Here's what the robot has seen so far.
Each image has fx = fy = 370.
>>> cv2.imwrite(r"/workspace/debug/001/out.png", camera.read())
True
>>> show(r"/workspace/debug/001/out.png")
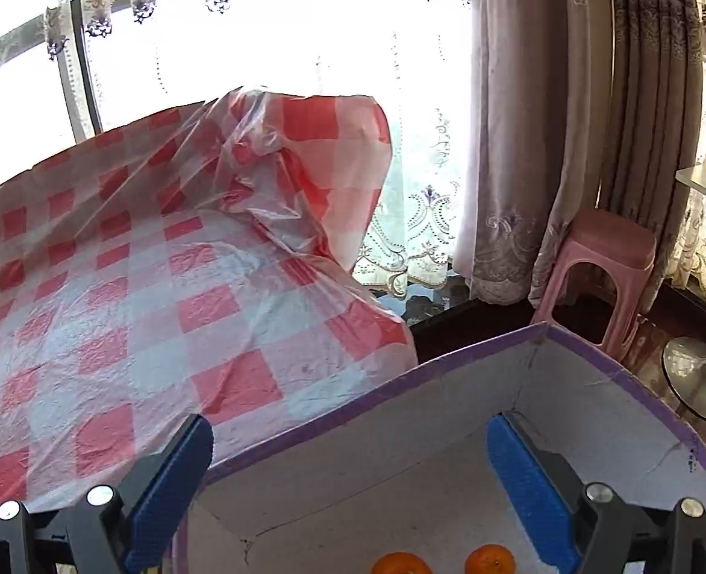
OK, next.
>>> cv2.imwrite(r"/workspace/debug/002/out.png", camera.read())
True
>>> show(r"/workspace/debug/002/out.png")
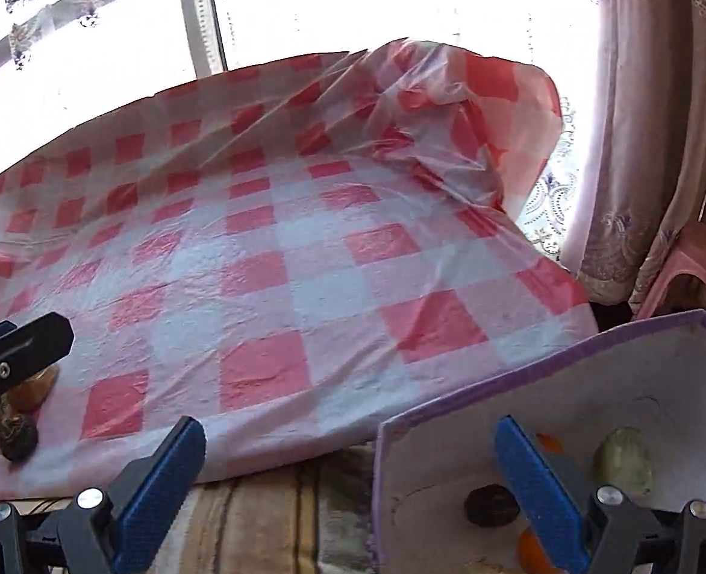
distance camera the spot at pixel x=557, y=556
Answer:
5.7 cm
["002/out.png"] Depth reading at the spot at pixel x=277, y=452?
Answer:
17.7 cm
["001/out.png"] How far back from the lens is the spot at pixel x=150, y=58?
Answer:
55.3 cm
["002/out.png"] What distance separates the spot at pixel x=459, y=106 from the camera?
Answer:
33.3 cm
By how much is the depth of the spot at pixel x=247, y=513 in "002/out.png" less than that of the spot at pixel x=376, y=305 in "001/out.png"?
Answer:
14.8 cm
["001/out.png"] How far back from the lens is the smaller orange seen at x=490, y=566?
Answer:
18.7 cm
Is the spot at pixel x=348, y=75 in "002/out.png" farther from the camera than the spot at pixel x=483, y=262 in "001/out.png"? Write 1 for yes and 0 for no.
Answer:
0
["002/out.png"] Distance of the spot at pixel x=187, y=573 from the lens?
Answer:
11.5 cm
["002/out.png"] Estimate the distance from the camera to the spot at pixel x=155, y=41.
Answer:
58.9 cm
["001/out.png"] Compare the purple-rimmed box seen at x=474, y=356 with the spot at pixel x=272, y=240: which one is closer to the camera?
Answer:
the purple-rimmed box seen at x=474, y=356
